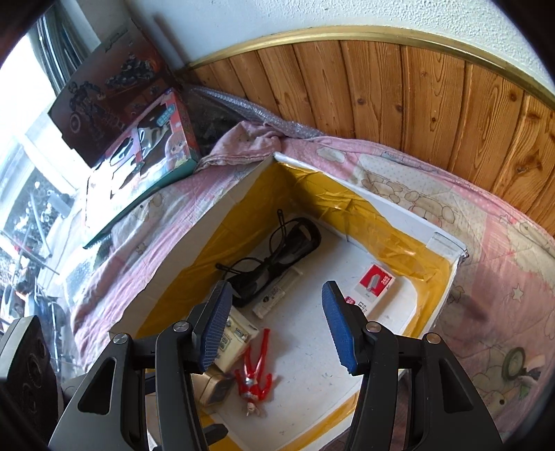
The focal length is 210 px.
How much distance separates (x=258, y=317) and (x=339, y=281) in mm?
114

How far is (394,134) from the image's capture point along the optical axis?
11.53 inches

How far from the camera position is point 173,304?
24.4cm

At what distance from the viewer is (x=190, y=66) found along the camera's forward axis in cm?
45.2

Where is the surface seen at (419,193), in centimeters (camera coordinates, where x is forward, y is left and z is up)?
(27.8, -22.9, 5.7)

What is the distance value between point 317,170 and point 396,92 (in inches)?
7.87

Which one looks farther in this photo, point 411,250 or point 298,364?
point 298,364

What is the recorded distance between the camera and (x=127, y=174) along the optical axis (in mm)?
469

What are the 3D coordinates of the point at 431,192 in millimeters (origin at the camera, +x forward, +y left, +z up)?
(267, -247, 60)

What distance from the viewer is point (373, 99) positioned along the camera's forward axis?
265mm

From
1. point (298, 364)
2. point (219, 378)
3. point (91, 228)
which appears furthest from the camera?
point (91, 228)

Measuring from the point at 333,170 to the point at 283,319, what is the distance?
25.8 centimetres

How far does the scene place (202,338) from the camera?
0.232ft

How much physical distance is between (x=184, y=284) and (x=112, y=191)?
45.8cm

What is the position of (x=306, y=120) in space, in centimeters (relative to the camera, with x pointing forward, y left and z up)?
(40.8, -6.8, 23.1)

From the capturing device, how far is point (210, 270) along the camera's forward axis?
262 millimetres

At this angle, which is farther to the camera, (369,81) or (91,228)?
(91,228)

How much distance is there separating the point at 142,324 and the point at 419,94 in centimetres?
48.3

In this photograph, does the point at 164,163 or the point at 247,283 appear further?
the point at 164,163

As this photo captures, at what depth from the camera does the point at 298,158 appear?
15.72 inches

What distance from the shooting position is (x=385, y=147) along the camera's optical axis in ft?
1.04

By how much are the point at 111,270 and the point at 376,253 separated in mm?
542

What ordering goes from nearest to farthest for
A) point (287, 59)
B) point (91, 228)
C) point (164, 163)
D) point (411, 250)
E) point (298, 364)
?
point (411, 250) → point (298, 364) → point (287, 59) → point (164, 163) → point (91, 228)
